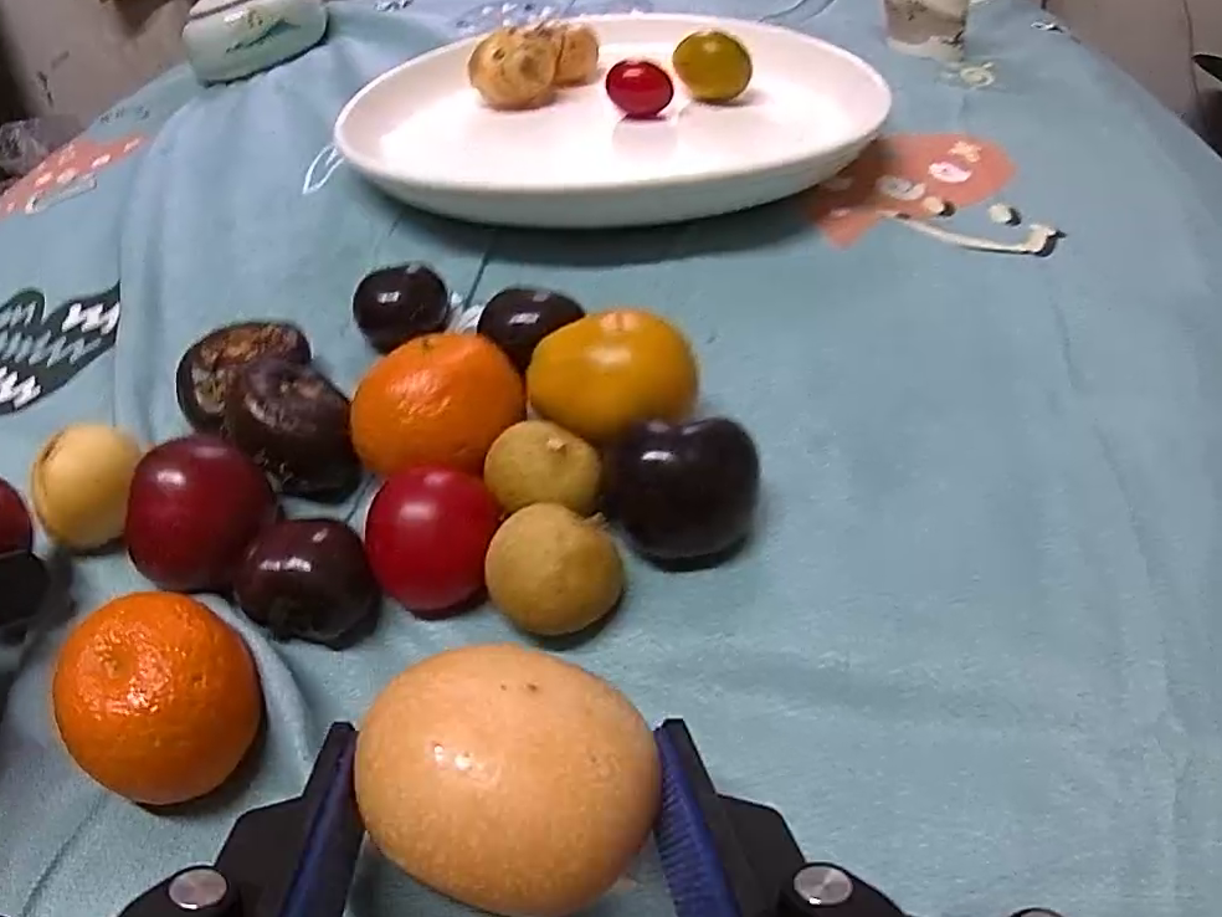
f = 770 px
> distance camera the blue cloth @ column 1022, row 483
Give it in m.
0.164
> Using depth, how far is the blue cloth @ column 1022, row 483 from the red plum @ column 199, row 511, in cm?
20.5
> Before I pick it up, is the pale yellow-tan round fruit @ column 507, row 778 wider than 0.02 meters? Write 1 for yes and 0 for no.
1
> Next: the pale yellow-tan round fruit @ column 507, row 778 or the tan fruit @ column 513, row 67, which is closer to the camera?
pale yellow-tan round fruit
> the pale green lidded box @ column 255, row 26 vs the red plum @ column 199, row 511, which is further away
pale green lidded box
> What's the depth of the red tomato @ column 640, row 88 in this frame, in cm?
31.0
